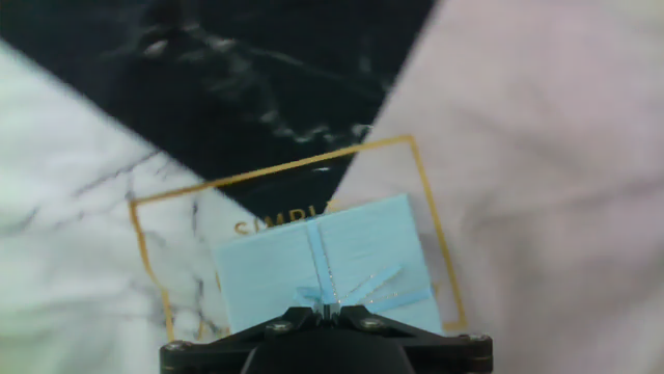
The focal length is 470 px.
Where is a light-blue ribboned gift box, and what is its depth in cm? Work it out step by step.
Pixel: (342, 258)
Edge pixels: (228, 313), (424, 263)
Size in pixels = sqrt((424 - 228)^2 + (313 - 263)^2) = 202 px
Actual size ≈ 15.0 cm
Distance from the camera = focal length * actual size / size in pixels = 470 * 15.0 / 202 = 34.9 cm
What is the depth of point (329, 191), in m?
0.418
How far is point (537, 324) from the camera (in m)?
0.421
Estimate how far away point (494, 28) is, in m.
0.423
